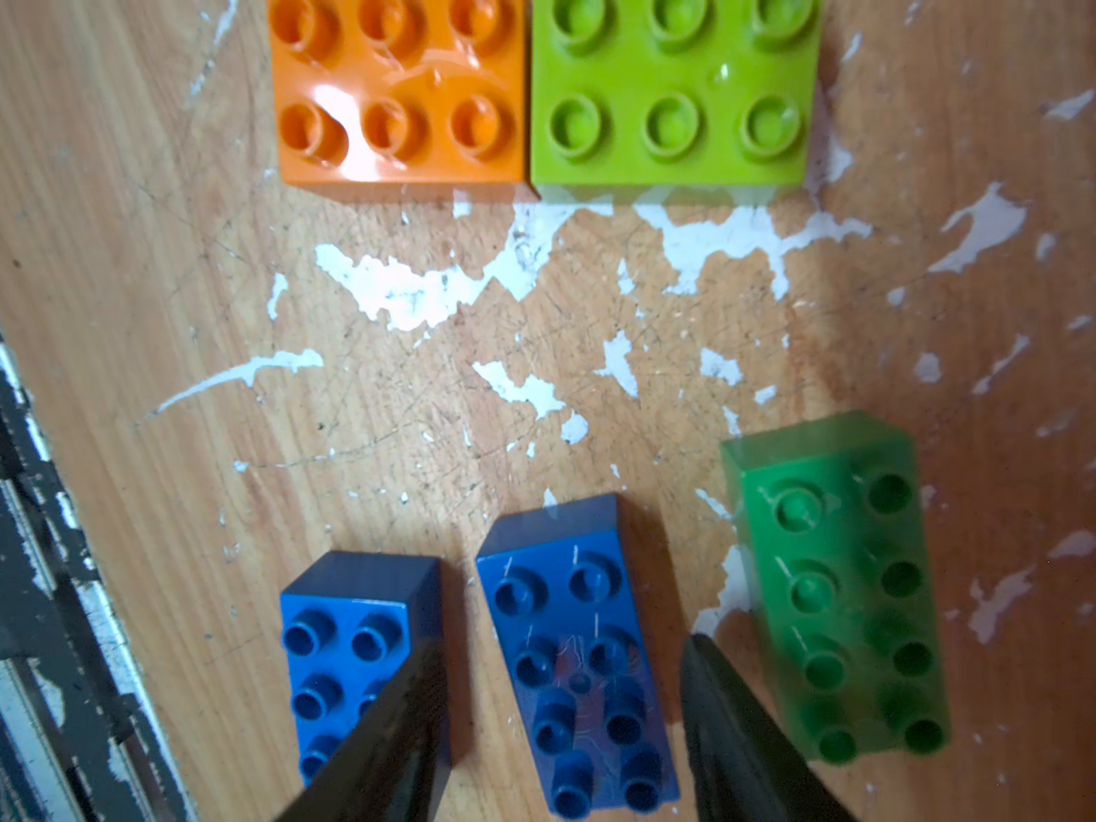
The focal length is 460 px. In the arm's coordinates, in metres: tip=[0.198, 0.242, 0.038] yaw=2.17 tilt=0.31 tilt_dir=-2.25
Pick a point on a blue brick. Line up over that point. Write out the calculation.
Blue brick: at (561, 590)
Going straight down, the gripper lands at: (570, 647)
Offset right in the picture: about -0.002 m
Offset up in the picture: about 0.013 m
Picture right, in the arm's axes = (cos(yaw), sin(yaw)) = (cos(2.17), sin(2.17)) = (-0.564, 0.826)
Picture up, in the arm's axes = (-sin(yaw), cos(yaw)) = (-0.826, -0.564)
Move = offset right * picture right + offset up * picture up = -0.002 * (-0.564, 0.826) + 0.013 * (-0.826, -0.564) = (-0.010, -0.009) m
New position = tip + move = (0.198, 0.242) + (-0.010, -0.009) = (0.188, 0.233) m
Distance to move = sqrt((-0.010)^2 + (-0.009)^2) = 0.013 m
Lined up already (within 0.02 m)? 0.013 < 0.02, so yes
